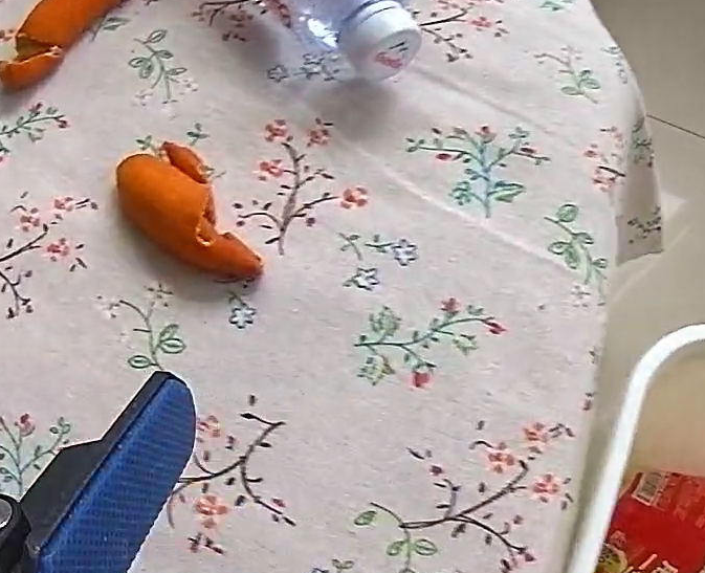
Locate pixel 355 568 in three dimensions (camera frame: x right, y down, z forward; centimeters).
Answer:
(-0.2, 9.3, 19.9)

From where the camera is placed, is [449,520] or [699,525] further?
[699,525]

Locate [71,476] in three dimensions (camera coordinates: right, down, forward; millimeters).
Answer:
(-42, 28, 86)

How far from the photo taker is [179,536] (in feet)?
0.658

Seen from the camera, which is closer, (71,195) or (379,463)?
(379,463)

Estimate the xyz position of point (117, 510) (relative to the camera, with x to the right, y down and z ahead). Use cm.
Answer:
(-3.6, 3.4, 9.0)

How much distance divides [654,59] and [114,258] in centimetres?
61.7

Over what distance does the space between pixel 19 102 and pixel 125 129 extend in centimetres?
5.9

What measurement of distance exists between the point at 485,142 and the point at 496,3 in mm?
90

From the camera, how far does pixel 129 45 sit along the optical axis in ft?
0.888

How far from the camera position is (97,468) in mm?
88

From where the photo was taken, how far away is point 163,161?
0.251 metres

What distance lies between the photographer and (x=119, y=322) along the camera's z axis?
226 millimetres

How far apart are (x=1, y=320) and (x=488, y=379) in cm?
18.4

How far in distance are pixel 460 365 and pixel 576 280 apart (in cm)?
5.9

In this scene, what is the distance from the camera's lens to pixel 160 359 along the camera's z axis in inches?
8.75

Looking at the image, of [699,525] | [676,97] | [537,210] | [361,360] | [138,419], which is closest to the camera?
[138,419]

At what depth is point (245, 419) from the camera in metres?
0.217

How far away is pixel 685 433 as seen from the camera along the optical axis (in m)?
0.297

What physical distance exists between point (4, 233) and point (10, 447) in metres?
0.085

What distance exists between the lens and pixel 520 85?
27.2cm

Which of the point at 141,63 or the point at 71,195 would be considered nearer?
the point at 71,195

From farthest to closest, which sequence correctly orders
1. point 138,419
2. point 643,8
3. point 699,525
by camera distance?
point 643,8
point 699,525
point 138,419
